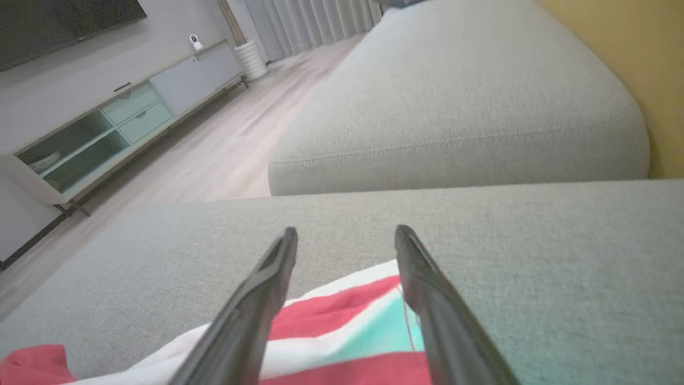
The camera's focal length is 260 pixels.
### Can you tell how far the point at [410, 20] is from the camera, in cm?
85.4 centimetres

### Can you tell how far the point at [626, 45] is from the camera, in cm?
33.4 centimetres

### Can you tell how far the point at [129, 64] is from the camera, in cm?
207.9 centimetres

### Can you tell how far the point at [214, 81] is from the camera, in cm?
242.9 centimetres

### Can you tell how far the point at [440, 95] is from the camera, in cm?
37.9 centimetres

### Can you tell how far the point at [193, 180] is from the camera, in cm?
142.9 centimetres

